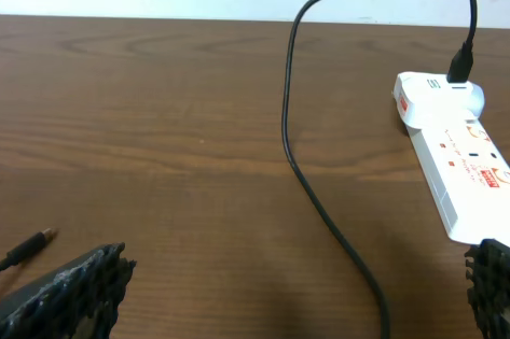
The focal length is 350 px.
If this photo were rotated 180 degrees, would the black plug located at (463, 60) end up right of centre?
no
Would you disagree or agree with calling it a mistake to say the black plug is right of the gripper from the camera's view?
disagree
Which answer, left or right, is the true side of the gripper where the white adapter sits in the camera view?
right
